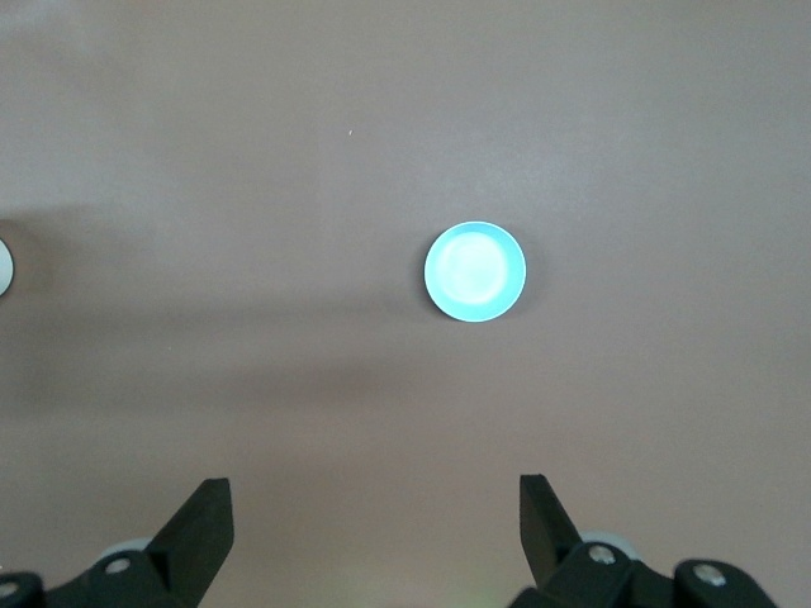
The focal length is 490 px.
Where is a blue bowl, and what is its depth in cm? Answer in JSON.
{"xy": [474, 262], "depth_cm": 61.7}
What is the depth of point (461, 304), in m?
0.62
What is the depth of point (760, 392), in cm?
63.4
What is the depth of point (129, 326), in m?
0.65
